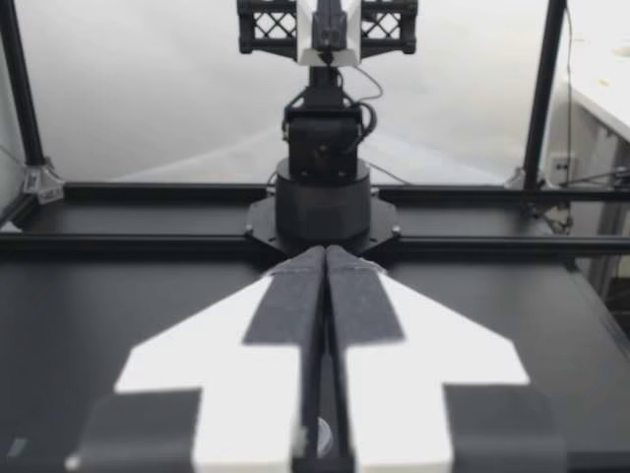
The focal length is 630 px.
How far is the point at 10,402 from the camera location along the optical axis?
56.2cm

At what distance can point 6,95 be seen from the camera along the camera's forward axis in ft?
2.979

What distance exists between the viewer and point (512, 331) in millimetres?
655

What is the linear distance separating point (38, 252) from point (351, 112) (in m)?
0.447

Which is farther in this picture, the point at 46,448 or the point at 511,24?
the point at 511,24

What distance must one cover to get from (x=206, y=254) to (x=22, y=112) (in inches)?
15.08

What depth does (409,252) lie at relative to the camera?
2.647 ft

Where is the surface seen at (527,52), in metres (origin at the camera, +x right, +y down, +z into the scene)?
(0.303, -0.284, 0.986)

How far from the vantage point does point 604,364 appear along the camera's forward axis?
23.88 inches

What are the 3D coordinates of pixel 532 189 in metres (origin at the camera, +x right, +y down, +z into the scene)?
(0.299, -0.066, 0.951)

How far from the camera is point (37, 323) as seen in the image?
669 millimetres

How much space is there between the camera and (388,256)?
0.796m

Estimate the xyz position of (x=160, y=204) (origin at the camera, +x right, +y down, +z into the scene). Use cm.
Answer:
(-26.1, -4.3, 94.4)

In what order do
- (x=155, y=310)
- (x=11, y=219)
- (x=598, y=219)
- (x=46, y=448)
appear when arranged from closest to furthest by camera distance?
(x=46, y=448) → (x=155, y=310) → (x=11, y=219) → (x=598, y=219)

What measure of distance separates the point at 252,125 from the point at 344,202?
14.41 inches

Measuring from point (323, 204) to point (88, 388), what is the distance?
32.1cm

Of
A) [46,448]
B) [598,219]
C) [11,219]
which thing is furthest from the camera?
[598,219]

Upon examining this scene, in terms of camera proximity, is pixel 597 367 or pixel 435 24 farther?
pixel 435 24

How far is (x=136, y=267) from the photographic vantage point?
77.5cm

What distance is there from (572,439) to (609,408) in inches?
2.24

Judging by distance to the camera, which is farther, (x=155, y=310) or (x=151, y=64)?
(x=151, y=64)

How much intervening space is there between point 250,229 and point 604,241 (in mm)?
454

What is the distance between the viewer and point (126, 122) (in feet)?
3.393
